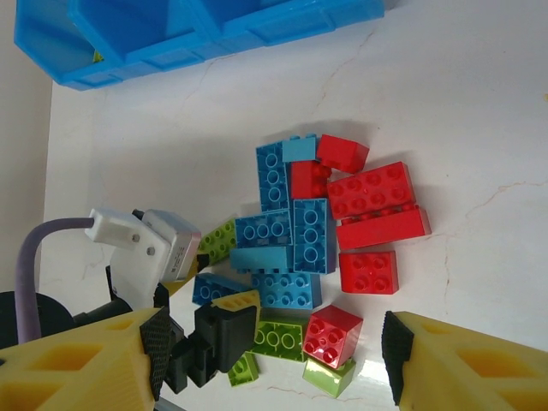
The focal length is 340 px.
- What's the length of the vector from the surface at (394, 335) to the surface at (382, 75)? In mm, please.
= 251
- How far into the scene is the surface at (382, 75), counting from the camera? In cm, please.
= 28.3
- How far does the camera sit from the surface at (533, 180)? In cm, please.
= 22.4
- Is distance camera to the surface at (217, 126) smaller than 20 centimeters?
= nope
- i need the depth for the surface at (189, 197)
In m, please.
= 0.403
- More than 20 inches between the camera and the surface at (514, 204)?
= nope
